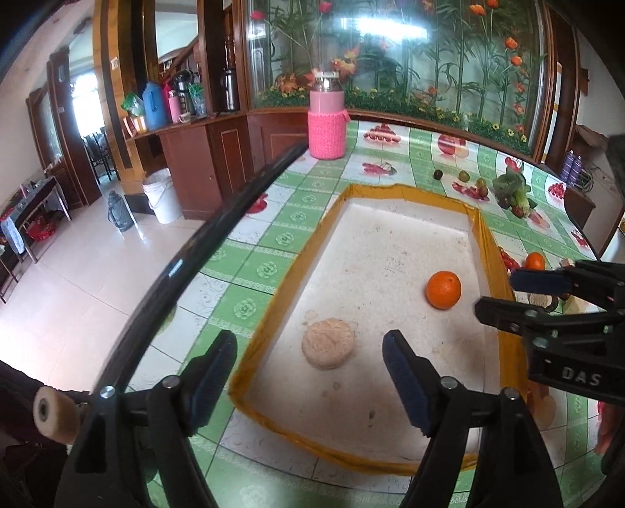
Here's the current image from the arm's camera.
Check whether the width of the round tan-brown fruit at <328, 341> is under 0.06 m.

yes

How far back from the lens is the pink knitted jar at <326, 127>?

39.8 cm

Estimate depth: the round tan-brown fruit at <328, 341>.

15.3 cm

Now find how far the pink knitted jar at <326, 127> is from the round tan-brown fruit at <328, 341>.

39.9 cm

